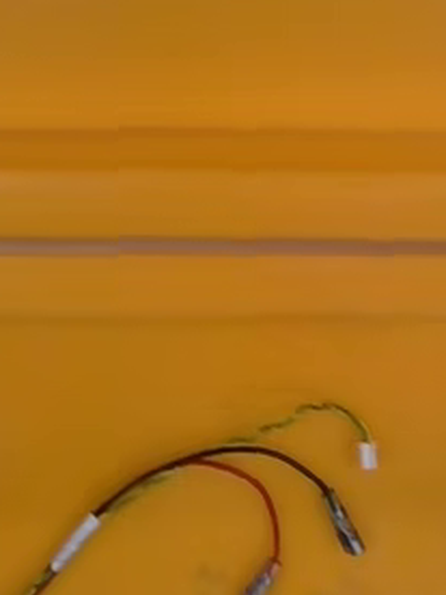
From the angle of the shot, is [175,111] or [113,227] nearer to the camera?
[113,227]

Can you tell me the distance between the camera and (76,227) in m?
0.18

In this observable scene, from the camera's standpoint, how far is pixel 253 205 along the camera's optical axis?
183 millimetres

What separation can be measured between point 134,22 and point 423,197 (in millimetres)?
100

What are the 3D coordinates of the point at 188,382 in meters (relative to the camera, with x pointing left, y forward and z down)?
(0.011, 0.258, 0.026)

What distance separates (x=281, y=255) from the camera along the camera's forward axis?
0.607 feet

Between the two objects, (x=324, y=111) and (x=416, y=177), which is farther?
(x=324, y=111)

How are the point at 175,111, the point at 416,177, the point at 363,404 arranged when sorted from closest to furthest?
the point at 416,177
the point at 175,111
the point at 363,404

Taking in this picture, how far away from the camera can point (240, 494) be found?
0.27 metres

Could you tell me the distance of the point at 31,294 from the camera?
0.614ft

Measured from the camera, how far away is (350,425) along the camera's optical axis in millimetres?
262

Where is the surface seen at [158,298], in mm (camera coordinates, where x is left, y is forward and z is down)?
(14, 187, 0)

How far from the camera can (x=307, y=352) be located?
10.09 inches

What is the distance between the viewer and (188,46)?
0.23 m

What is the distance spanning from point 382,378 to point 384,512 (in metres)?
0.04

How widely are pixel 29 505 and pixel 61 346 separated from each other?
55 mm

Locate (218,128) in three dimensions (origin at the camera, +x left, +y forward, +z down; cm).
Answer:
(0.1, 24.1, -4.7)

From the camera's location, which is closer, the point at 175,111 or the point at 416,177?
the point at 416,177

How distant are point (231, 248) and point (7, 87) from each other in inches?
3.71

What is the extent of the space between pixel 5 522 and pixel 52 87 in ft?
0.45

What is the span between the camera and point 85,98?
9.40 inches

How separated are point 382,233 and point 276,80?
0.07 meters

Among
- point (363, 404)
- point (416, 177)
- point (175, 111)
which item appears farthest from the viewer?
point (363, 404)
